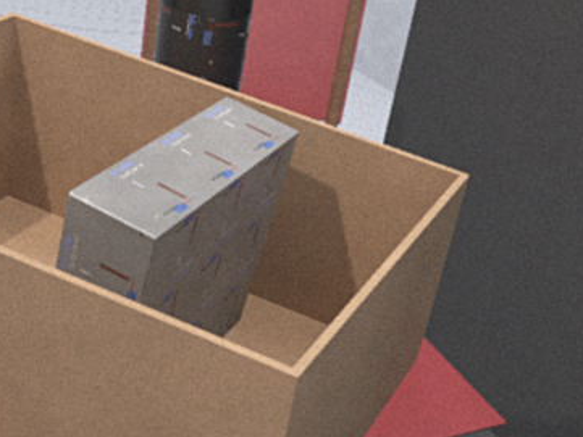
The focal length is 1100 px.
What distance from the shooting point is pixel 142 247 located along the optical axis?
644 millimetres

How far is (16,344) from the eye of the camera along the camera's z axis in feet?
2.082

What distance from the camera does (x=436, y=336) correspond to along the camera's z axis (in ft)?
4.475

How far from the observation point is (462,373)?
1321 millimetres

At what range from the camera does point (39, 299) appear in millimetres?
613

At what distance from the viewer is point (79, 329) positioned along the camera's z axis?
60.9 cm

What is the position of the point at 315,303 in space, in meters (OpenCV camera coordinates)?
(0.020, 0.070, 0.900)

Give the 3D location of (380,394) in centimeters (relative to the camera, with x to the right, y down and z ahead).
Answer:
(6.4, 12.7, 78.8)

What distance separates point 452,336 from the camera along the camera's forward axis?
133.3 centimetres

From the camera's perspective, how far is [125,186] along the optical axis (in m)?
0.675

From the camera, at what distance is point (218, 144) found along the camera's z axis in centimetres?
75.1
